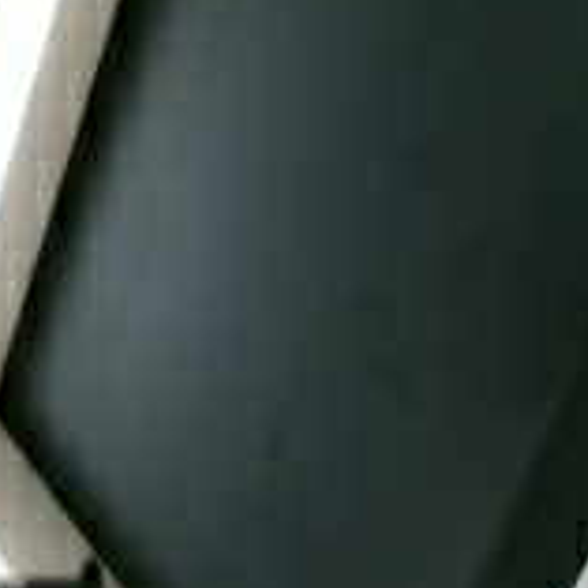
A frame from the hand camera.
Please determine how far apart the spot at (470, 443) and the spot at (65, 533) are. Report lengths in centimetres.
13.8 centimetres
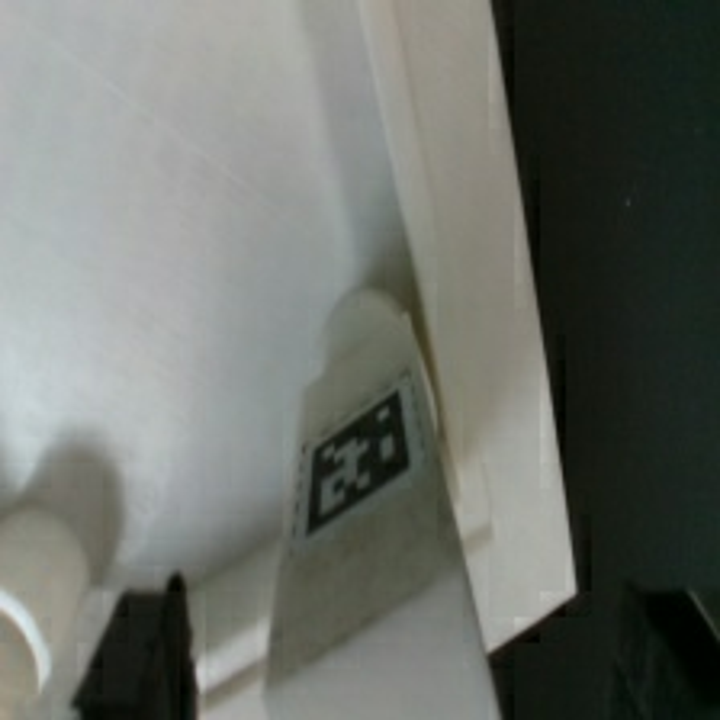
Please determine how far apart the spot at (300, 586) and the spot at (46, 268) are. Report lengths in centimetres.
11.0 centimetres
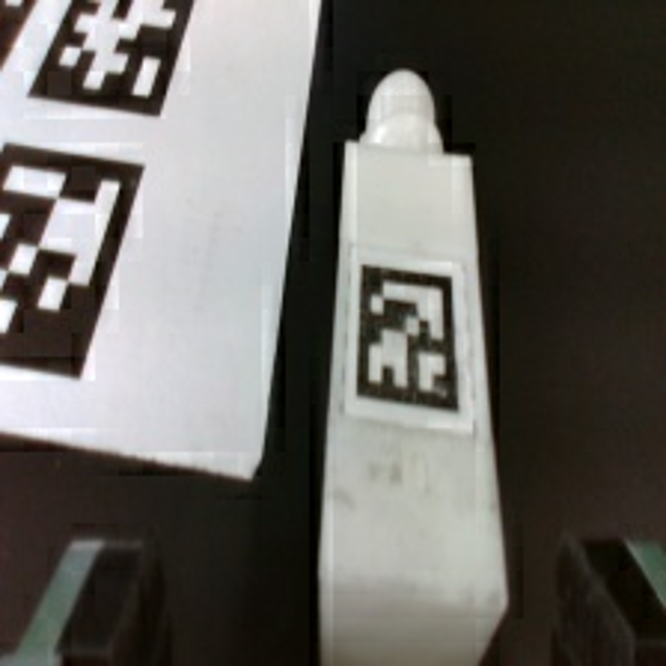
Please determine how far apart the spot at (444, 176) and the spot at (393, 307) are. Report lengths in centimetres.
2.8 centimetres
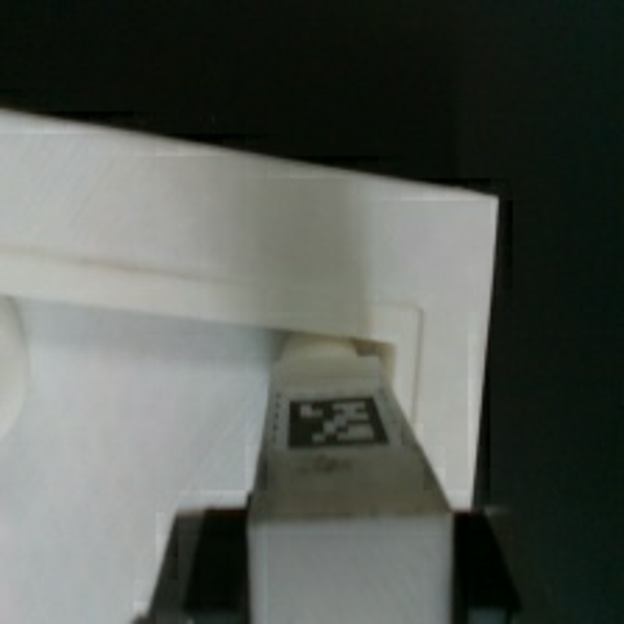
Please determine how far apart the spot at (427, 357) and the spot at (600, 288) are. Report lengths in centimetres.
8.0 centimetres
